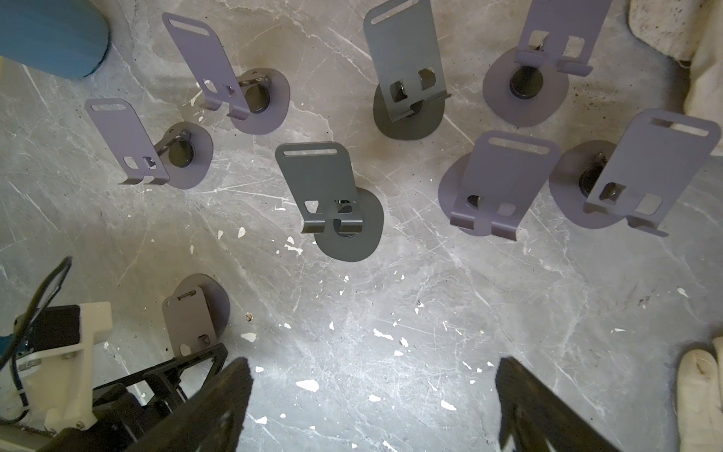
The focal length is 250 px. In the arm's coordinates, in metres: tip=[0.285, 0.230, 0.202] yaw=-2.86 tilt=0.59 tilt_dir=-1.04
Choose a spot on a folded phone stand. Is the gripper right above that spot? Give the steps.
Folded phone stand: at (189, 320)
Where the gripper would land: (397, 295)
Gap right in the picture ≈ -0.238 m
Gap up in the picture ≈ -0.031 m
Picture right, in the arm's axes = (cos(yaw), sin(yaw)) = (cos(-2.86), sin(-2.86)) = (-0.961, -0.278)
Picture up, in the arm's axes = (-sin(yaw), cos(yaw)) = (0.278, -0.961)
Move = gap right * picture right + gap up * picture up = -0.238 * (-0.961, -0.278) + (-0.031) * (0.278, -0.961) = (0.220, 0.096) m
Target = tip + move = (0.285, 0.230) + (0.220, 0.096) = (0.505, 0.326) m
Length of the move = sqrt(0.220^2 + 0.096^2) = 0.240 m
Lined up (within 0.02 m)? 0.240 >= 0.02, so no
